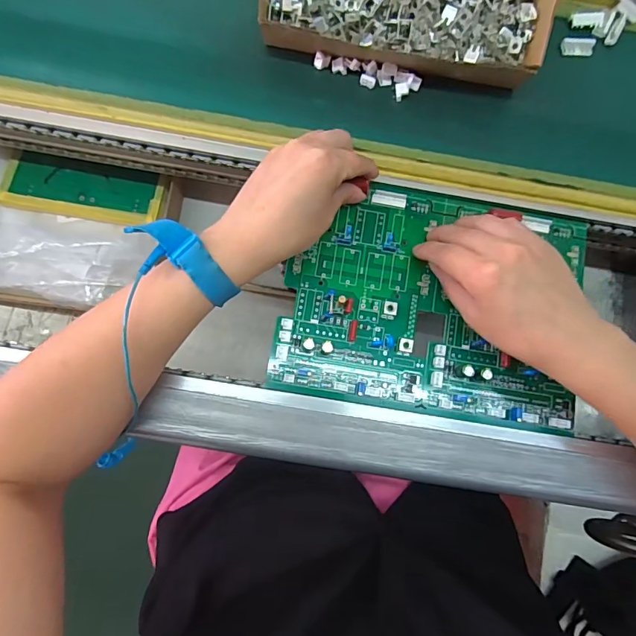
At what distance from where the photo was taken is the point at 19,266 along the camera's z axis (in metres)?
0.41

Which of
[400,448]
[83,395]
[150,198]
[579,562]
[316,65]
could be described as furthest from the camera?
[579,562]

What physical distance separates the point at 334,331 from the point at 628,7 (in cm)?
37.7

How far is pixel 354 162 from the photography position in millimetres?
293

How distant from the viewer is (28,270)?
0.41 meters

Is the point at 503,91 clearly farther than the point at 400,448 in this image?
Yes

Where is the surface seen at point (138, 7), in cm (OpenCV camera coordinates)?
(-14.8, -25.6, 35.9)

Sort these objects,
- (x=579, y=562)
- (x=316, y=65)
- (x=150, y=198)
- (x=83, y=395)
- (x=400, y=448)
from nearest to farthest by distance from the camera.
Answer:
(x=83, y=395), (x=400, y=448), (x=316, y=65), (x=150, y=198), (x=579, y=562)

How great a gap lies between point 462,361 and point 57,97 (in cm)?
37.8

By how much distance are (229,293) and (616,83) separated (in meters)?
0.38

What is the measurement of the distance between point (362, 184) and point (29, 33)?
0.29 meters

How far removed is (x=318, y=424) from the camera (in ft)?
1.04

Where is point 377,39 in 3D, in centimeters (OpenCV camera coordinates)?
(4.6, -21.7, 33.9)

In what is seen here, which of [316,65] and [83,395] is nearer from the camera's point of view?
[83,395]

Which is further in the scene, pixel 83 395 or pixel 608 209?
pixel 608 209

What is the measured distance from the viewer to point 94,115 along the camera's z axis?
34.3cm

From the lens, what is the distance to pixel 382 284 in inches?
13.76

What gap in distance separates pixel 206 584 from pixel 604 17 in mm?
591

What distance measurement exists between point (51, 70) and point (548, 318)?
42.2cm

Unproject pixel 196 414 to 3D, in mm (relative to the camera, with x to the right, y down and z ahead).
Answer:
(-87, 69, 312)

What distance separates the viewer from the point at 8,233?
41.1cm

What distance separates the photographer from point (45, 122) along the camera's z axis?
34.7 cm

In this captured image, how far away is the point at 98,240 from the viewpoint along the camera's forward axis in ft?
1.36
